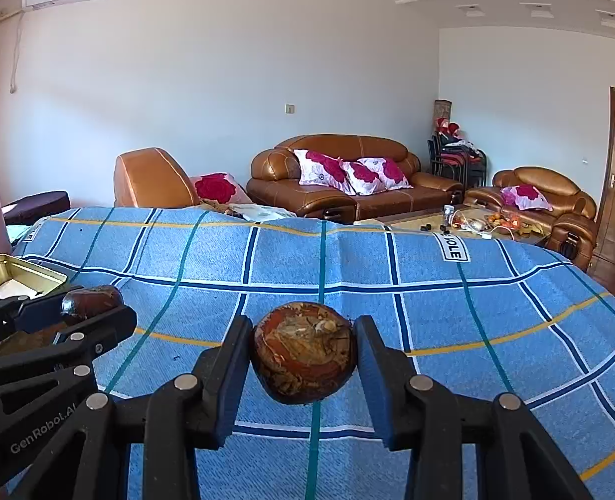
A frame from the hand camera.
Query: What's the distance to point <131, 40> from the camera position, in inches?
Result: 66.4 in
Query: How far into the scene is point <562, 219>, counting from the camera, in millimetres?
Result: 2234 mm
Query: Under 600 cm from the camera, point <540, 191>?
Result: yep
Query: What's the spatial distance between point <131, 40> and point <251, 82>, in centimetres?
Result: 115.7 cm
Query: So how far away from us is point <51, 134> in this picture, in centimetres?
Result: 160.4 cm
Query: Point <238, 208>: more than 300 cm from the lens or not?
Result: nope
